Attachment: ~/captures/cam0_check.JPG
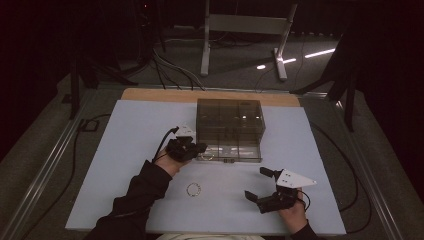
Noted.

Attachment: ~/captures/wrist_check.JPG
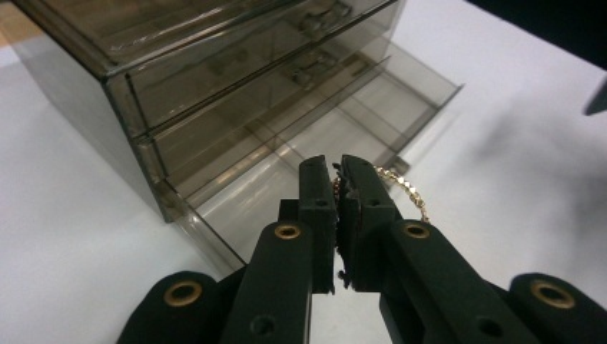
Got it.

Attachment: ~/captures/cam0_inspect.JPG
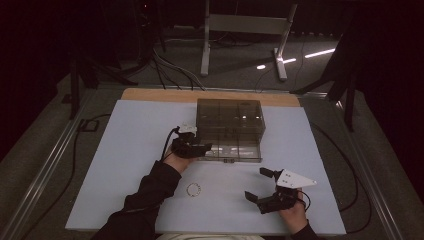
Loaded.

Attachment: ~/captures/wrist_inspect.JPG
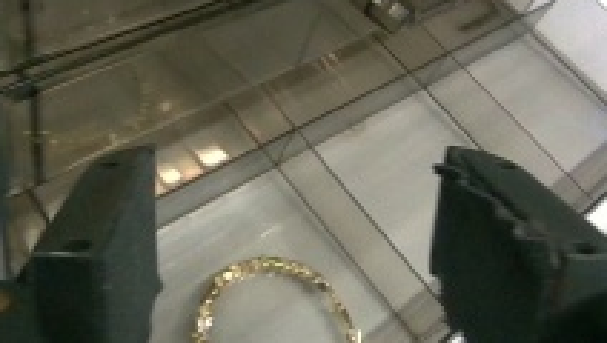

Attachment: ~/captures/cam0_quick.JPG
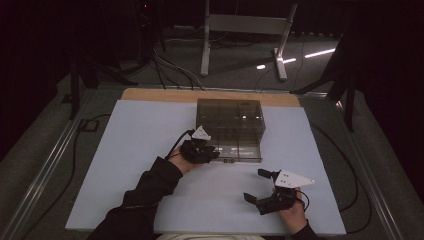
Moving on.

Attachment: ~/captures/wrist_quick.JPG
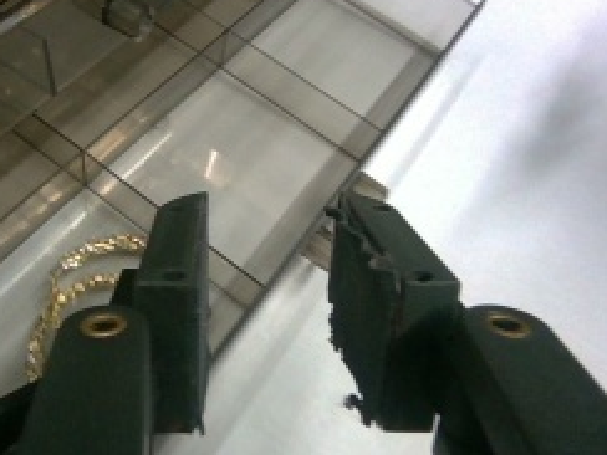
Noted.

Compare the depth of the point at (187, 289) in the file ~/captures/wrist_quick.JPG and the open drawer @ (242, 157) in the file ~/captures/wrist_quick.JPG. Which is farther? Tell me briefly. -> The farther one is the open drawer @ (242, 157) in the file ~/captures/wrist_quick.JPG.
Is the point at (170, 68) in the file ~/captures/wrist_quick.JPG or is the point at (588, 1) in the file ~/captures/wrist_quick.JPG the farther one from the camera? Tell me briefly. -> The point at (588, 1) in the file ~/captures/wrist_quick.JPG is the more distant one.
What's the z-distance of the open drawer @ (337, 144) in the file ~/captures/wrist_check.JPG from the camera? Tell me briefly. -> Somewhere near 23.3 cm.
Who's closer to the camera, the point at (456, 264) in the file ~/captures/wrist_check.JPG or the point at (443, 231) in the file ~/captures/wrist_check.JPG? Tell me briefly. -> The point at (456, 264) in the file ~/captures/wrist_check.JPG is in front.
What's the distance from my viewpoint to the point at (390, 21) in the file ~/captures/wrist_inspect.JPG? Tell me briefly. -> That's 16.4 cm.
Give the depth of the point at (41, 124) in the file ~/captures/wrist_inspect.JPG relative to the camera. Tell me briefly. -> 10.4 cm from the camera.
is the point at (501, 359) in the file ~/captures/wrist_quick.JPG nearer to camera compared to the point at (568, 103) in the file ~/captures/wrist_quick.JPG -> Yes.
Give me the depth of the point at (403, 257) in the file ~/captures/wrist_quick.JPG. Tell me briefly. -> I'd say 8.3 cm.
